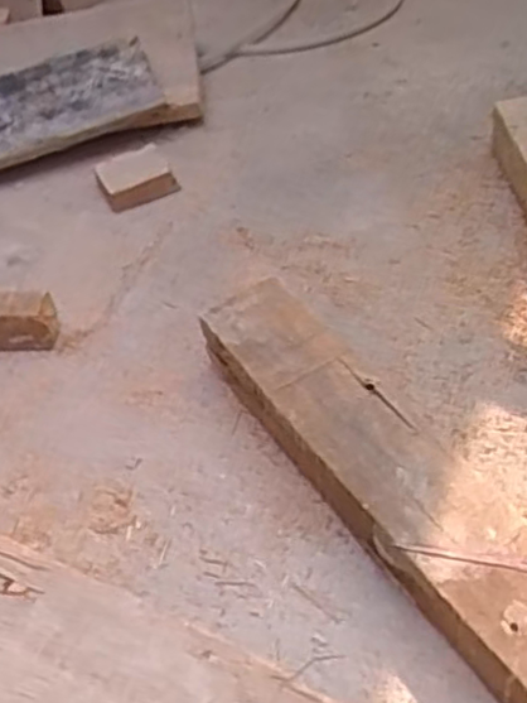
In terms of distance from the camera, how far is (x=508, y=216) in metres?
0.571

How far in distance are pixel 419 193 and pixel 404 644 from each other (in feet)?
1.093

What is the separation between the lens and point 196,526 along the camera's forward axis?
43.2cm

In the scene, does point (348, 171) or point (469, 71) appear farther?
point (469, 71)

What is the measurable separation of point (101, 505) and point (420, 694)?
190 mm

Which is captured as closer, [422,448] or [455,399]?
[422,448]

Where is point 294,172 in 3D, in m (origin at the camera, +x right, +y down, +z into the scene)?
(0.024, -0.135, 0.638)

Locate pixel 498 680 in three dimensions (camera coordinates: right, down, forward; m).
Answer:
(0.096, 0.134, 0.335)

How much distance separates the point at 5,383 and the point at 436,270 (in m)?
0.278

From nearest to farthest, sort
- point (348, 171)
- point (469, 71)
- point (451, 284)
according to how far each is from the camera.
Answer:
point (451, 284) → point (348, 171) → point (469, 71)

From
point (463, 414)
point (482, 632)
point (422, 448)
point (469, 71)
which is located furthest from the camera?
point (469, 71)

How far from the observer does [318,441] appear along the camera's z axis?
0.413 meters

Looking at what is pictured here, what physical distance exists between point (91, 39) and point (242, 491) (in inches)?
18.09

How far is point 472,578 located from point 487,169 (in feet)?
1.162

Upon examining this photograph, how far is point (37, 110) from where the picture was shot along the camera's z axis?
26.89 inches

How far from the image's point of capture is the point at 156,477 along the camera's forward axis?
18.08 inches

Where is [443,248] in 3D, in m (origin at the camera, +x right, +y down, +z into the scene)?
(0.120, -0.069, 0.554)

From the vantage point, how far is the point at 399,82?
0.712 meters

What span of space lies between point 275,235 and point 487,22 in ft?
1.146

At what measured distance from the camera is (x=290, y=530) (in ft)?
1.389

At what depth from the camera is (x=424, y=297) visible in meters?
0.524

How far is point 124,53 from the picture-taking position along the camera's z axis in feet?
2.317

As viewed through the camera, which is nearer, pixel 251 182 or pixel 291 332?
pixel 291 332
